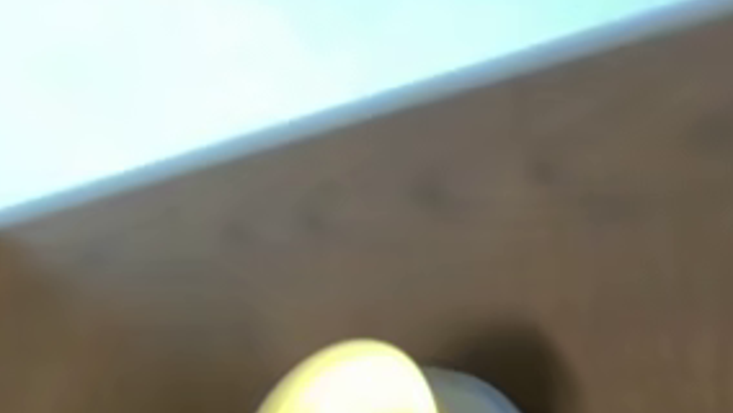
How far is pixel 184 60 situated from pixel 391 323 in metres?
0.312

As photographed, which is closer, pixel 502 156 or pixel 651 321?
pixel 651 321

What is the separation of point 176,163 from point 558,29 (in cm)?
41.8

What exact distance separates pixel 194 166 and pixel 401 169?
0.897 feet

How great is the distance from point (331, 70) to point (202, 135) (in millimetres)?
176

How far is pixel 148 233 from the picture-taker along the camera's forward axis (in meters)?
0.793

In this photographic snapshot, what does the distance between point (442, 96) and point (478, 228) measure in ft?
0.468

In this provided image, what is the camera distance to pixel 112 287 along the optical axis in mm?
776

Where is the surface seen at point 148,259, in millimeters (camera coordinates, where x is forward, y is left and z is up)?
(764, 191, -49)

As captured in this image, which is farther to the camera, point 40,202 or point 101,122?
point 40,202

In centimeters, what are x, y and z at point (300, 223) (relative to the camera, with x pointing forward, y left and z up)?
(65.1, 4.8, -1.4)

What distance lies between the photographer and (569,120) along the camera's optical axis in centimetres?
53.6

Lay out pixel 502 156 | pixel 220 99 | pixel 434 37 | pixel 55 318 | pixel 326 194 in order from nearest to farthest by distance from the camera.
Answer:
1. pixel 502 156
2. pixel 434 37
3. pixel 326 194
4. pixel 220 99
5. pixel 55 318

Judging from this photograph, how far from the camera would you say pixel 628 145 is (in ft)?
1.610

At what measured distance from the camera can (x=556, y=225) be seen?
488 mm

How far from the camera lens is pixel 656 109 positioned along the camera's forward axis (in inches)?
19.42

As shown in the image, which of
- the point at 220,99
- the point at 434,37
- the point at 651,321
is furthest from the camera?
the point at 220,99

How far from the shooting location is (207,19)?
665 mm

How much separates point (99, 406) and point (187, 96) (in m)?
0.270

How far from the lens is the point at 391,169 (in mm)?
621

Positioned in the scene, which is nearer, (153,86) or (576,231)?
(576,231)

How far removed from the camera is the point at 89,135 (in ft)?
2.785

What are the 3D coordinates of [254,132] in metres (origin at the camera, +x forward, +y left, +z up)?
(0.768, 0.097, 0.063)
